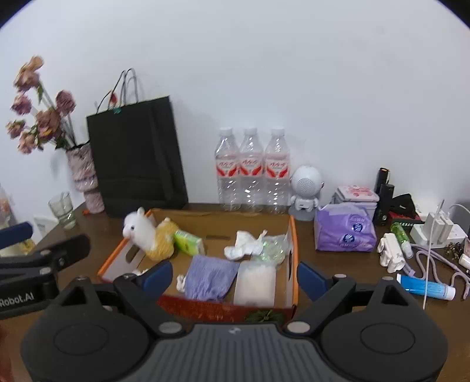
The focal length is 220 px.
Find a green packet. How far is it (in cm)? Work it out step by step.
Location: (187, 241)
Edge pixels: (173, 237), (204, 250)
Size in pixels = √((204 − 173)² + (250 − 237)²) = 34 px
True size ≈ 7.0 cm
Depth = focal length × true size ÷ size in pixels = 220 × 7.0 ÷ 34 = 45.3 cm
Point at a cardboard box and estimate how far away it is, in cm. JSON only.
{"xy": [290, 235], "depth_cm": 39.9}
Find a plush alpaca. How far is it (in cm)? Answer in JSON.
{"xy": [140, 231], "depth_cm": 39.0}
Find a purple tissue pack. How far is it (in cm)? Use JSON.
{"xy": [345, 232], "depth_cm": 40.5}
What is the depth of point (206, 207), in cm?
63.0
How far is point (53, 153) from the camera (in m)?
0.683
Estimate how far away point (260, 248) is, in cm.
37.2
